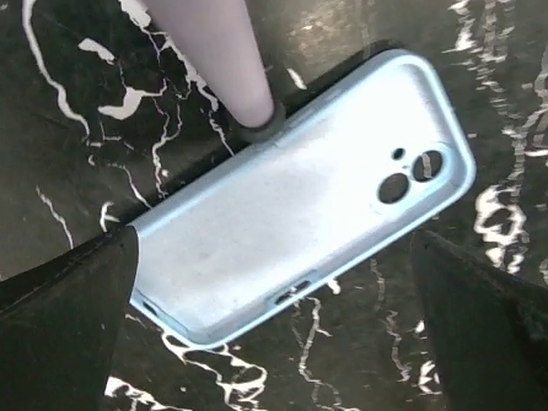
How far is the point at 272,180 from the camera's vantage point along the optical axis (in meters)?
0.194

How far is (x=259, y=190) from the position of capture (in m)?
0.195

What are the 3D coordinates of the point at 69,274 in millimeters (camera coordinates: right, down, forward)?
(-44, 15, 105)

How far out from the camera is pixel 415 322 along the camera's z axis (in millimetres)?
271

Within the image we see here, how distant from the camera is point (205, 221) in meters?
0.198

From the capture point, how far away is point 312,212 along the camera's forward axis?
0.685ft

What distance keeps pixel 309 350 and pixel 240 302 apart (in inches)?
2.37

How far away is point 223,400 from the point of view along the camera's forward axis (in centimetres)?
27.3

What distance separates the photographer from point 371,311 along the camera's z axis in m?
0.258

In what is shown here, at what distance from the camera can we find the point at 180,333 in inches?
8.87

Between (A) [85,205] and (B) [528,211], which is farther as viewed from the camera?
(B) [528,211]

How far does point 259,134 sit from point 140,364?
144 mm

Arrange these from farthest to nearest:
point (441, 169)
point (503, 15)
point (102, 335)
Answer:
point (441, 169), point (503, 15), point (102, 335)

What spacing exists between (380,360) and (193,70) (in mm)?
204

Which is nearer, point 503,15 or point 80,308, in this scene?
point 80,308

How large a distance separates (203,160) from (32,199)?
0.212ft

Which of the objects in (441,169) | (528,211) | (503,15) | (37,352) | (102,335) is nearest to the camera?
(37,352)

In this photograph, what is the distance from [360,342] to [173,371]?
0.102 metres

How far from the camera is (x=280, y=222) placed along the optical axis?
20.8 cm

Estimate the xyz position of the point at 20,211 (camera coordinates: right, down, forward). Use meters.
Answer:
(-0.095, 0.002, 0.181)

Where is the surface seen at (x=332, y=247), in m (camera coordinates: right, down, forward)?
(0.027, 0.019, 0.223)
